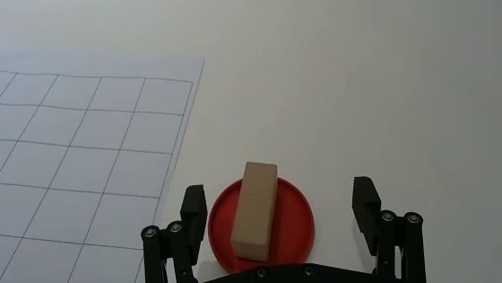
Before I go further, how long is the stamp (cm)?
=> 5.4 cm
please estimate depth for the stamp
In cm, please.
=> 19.6 cm
Do you know how wide the stamp is (cm)?
=> 2.1 cm
